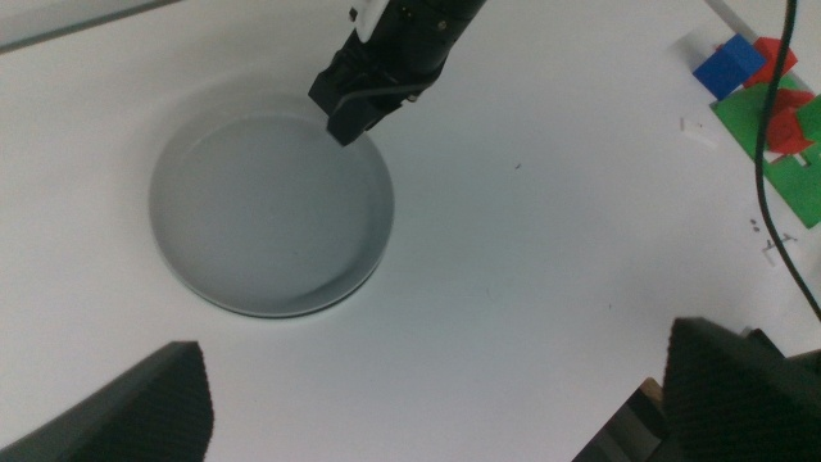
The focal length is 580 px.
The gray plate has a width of 0.192 m.
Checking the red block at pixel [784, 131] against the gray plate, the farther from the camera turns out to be the red block.
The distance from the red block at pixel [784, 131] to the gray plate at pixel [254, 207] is 0.603 m.
